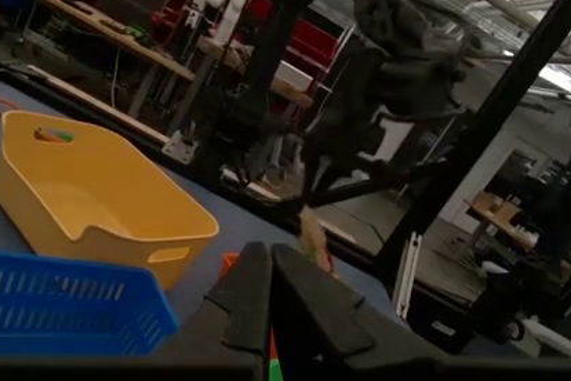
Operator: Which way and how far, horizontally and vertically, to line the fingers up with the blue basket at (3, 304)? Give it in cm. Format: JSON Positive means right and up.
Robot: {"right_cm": -16.1, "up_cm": -11.5}
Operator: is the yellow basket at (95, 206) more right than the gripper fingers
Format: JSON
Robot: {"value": false}
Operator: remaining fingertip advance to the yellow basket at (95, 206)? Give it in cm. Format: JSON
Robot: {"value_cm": 37.1}
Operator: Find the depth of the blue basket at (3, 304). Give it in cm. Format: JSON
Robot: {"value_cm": 29.1}
